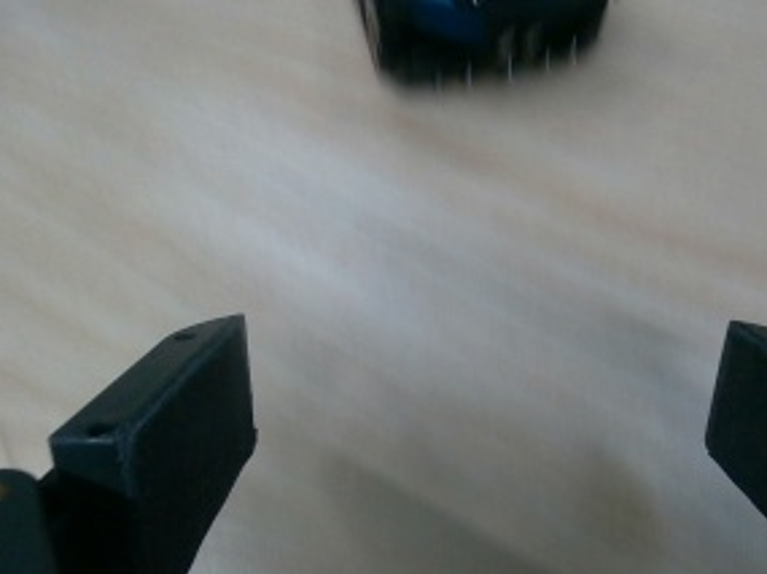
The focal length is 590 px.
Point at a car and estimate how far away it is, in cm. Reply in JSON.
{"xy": [431, 36], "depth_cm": 16.9}
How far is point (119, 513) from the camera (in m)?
0.062
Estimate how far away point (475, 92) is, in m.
0.173
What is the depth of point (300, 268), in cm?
14.9
